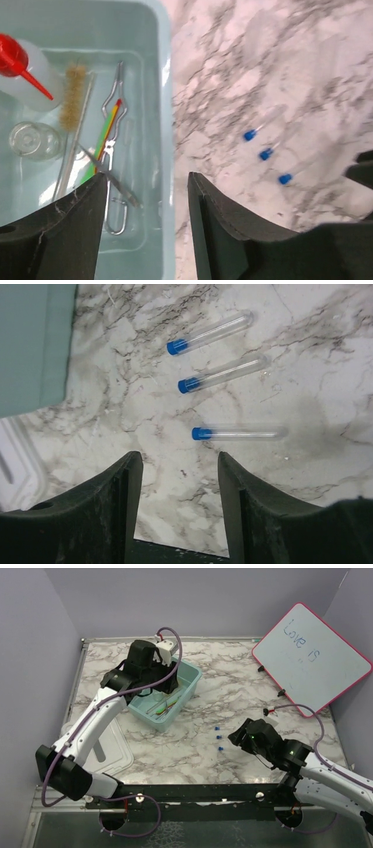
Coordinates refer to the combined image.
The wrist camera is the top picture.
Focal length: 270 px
With respect to the gripper, is the dropper located at (x=13, y=66) located on the left or on the right?
Answer:
Left
What's the distance from my viewpoint to the rod located at (x=74, y=147)? Answer in cm.
Answer:
37.1 cm
Please report the distance between the lens and the dropper located at (x=13, y=66). Answer in cm.
Answer:
23.3 cm
whats the distance to the brush located at (x=73, y=97) from the gripper fingers
Answer in cm.
Answer:
25.6 cm
How far do the fingertips need to slide left or right to match up with the rod located at (x=74, y=147)? Answer in cm.
Answer:
Left by 11.2 cm
